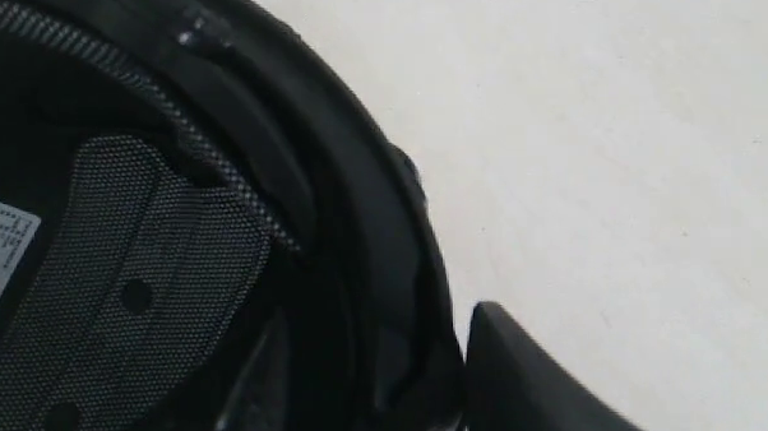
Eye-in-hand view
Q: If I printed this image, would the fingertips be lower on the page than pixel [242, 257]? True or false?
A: True.
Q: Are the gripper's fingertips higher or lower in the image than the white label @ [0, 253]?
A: Lower.
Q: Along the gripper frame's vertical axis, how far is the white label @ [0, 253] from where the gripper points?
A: Down by 3.2 cm.
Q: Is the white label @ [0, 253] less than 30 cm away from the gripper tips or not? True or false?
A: True.
